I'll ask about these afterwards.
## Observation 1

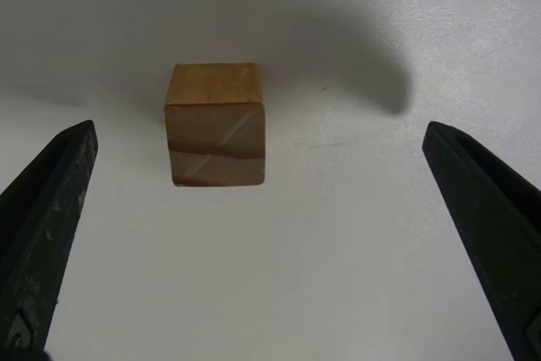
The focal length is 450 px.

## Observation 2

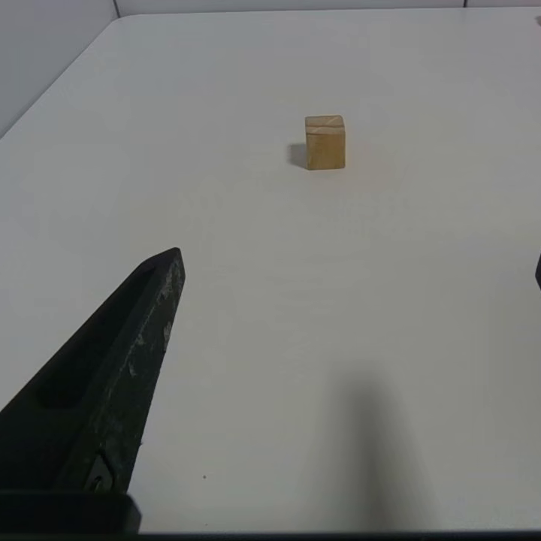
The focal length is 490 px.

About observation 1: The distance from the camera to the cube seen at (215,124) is 0.11 meters.
